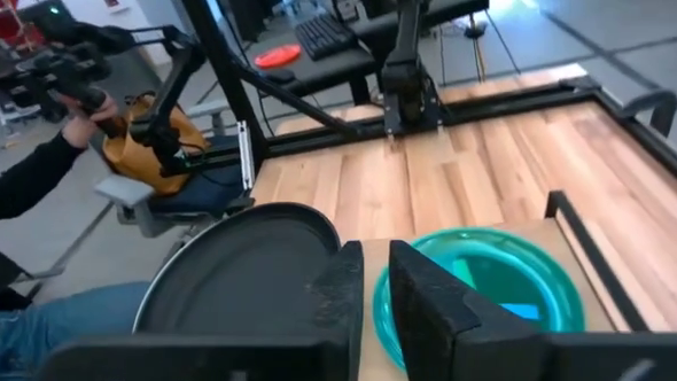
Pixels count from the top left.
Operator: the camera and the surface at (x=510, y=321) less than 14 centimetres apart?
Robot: Yes
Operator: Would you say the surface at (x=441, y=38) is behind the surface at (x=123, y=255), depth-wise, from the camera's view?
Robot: Yes
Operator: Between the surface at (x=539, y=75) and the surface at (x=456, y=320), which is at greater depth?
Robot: The surface at (x=539, y=75)
